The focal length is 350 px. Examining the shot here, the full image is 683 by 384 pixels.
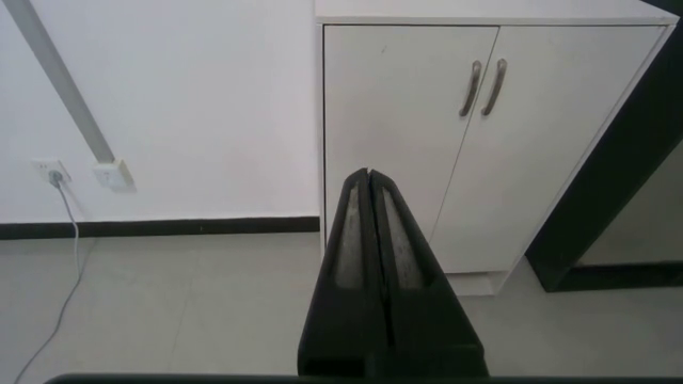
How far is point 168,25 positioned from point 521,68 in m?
0.700

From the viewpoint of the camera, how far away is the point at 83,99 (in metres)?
0.850

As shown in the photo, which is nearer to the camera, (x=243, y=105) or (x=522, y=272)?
(x=243, y=105)

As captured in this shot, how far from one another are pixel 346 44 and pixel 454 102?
20.9cm

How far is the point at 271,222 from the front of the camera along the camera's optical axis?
3.843ft

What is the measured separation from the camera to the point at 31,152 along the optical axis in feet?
3.134

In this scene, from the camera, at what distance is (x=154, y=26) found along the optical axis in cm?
74.4

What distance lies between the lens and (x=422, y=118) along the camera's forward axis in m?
0.592

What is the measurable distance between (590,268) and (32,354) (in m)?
1.581

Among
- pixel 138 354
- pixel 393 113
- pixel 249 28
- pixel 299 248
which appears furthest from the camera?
pixel 299 248

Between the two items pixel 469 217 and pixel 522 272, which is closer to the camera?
pixel 469 217

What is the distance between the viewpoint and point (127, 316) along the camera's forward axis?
39.74 inches

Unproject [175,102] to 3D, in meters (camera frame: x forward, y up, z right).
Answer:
(0.868, 0.229, -0.409)

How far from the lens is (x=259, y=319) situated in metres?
1.007

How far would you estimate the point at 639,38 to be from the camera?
532 mm

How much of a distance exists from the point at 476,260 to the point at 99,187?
3.645ft

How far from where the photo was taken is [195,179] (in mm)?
1041

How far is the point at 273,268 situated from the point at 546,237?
85.0 cm

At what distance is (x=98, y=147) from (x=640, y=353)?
1.596 m

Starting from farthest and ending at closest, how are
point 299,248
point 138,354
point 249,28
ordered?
point 299,248 → point 138,354 → point 249,28

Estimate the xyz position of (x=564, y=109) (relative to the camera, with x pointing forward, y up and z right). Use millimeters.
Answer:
(609, 150, 391)

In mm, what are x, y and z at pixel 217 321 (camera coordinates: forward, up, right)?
(1000, -363, -353)
